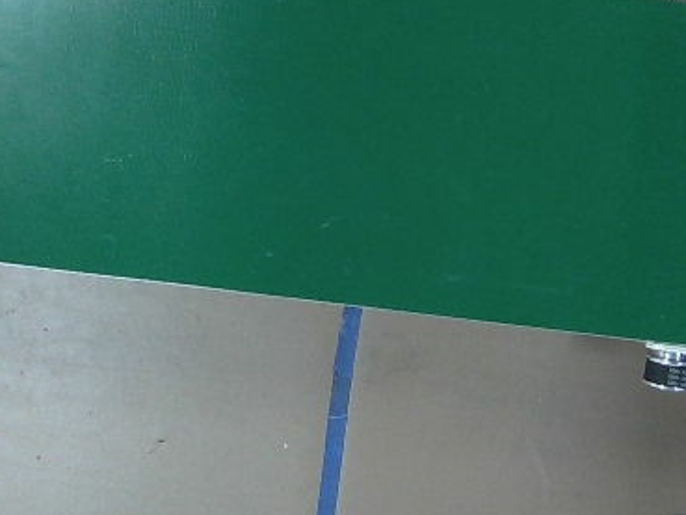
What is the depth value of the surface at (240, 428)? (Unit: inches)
18.5
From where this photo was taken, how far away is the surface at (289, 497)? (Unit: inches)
18.7
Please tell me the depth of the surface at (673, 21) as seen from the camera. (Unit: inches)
14.4
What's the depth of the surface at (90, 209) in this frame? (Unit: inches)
15.1
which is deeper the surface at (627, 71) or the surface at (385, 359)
surface at (385, 359)
